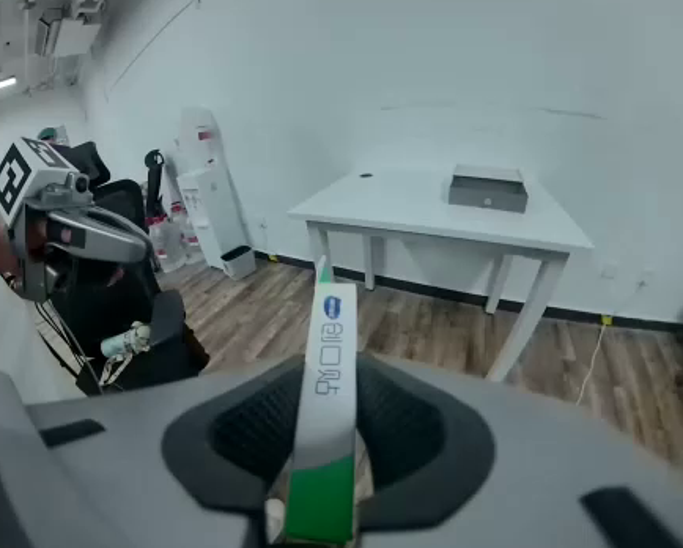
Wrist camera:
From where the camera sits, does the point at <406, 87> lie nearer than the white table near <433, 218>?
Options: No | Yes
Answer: No
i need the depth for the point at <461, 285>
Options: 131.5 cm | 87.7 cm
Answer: 131.5 cm
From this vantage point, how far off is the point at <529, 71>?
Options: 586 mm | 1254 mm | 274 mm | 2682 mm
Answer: 586 mm
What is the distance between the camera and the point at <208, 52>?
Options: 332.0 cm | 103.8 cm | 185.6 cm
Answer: 103.8 cm
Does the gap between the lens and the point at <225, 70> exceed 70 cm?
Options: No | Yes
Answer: Yes
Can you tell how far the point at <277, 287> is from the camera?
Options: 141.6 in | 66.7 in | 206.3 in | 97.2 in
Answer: 66.7 in
